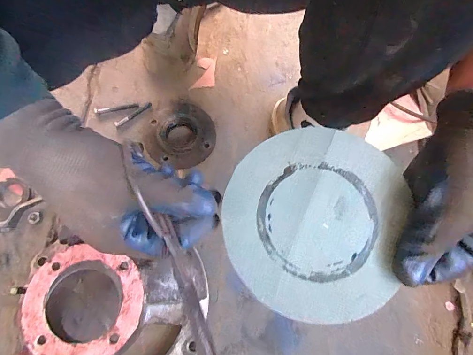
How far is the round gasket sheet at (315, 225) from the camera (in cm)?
23.4
